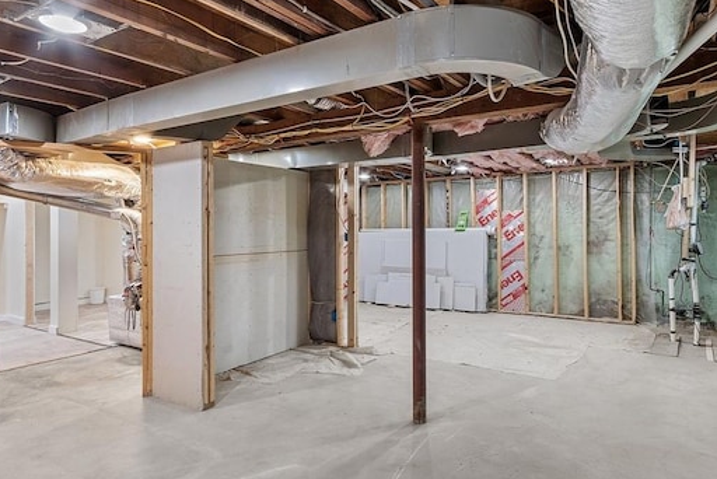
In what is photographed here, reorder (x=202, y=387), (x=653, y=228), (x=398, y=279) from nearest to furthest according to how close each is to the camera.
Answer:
(x=202, y=387), (x=653, y=228), (x=398, y=279)

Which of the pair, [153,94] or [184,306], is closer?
[153,94]

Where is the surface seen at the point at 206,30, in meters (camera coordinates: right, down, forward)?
(-0.69, -0.95, 2.10)

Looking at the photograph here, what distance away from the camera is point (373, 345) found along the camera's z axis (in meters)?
5.08

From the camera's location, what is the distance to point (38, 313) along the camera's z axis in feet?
24.4

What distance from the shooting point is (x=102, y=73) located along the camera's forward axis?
265 centimetres

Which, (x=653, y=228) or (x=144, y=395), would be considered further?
(x=653, y=228)

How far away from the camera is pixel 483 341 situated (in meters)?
5.11

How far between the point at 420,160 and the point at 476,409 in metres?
1.76

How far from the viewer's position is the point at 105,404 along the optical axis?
350 cm

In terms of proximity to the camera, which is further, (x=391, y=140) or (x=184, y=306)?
(x=391, y=140)

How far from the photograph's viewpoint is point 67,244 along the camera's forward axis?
237 inches

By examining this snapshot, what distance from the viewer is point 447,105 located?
2827mm

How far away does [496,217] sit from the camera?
692 centimetres

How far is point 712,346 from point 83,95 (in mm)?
6088

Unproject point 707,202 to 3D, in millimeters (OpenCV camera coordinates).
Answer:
(4278, -452, 5362)

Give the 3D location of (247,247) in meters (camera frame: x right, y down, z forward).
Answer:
(-1.02, 0.07, 4.32)

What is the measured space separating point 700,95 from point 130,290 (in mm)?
5213

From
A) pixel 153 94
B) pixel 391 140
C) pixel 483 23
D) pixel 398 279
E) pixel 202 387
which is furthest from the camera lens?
pixel 398 279

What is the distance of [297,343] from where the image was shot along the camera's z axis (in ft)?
16.3

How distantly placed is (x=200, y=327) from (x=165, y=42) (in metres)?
1.89

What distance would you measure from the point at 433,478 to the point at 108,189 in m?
3.98

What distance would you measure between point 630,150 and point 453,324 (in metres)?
3.03
